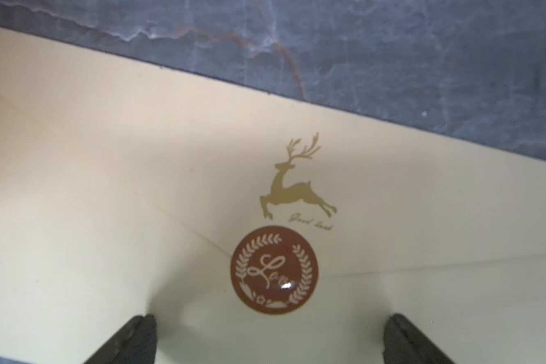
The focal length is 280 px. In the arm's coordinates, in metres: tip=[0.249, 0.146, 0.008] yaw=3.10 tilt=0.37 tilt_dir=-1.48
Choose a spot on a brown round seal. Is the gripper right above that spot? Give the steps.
Brown round seal: at (274, 270)
Going straight down, the gripper lands at: (270, 323)
Offset right in the picture ~ 0.001 m
Offset up in the picture ~ 0.019 m
Picture right, in the arm's axes = (cos(yaw), sin(yaw)) = (cos(3.10), sin(3.10)) = (-0.999, 0.042)
Picture up, in the arm's axes = (-sin(yaw), cos(yaw)) = (-0.042, -0.999)
Move = offset right * picture right + offset up * picture up = 0.001 * (-0.999, 0.042) + 0.019 * (-0.042, -0.999) = (-0.002, -0.019) m
New position = tip + move = (0.249, 0.146) + (-0.002, -0.019) = (0.247, 0.127) m
Length of the move = sqrt((-0.002)**2 + (-0.019)**2) = 0.019 m
Lined up (within 0.02 m)? 0.019 < 0.02, so yes
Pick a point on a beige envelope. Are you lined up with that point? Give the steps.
Beige envelope: at (94, 204)
Going straight down, the gripper lands at: (270, 323)
Offset right in the picture ~ -0.062 m
Offset up in the picture ~ 0.039 m
Picture right, in the arm's axes = (cos(yaw), sin(yaw)) = (cos(3.10), sin(3.10)) = (-0.999, 0.042)
Picture up, in the arm's axes = (-sin(yaw), cos(yaw)) = (-0.042, -0.999)
Move = offset right * picture right + offset up * picture up = -0.062 * (-0.999, 0.042) + 0.039 * (-0.042, -0.999) = (0.060, -0.042) m
New position = tip + move = (0.249, 0.146) + (0.060, -0.042) = (0.309, 0.104) m
Length of the move = sqrt(0.060**2 + (-0.042)**2) = 0.073 m
Lined up (within 0.02 m)? 0.073 >= 0.02, so no
